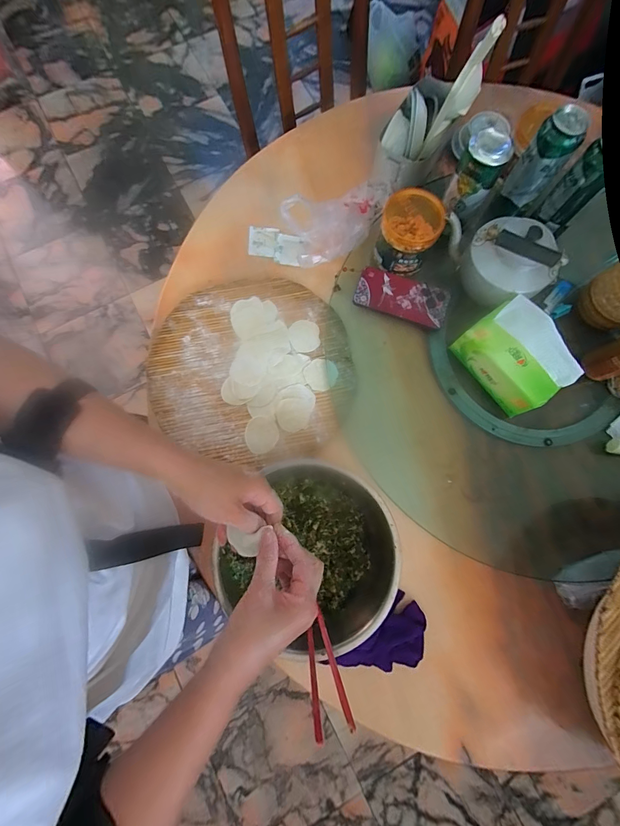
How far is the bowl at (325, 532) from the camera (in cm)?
48.3
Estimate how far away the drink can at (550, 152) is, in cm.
53.0
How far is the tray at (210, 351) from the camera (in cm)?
58.4
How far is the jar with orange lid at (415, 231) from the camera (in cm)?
56.8
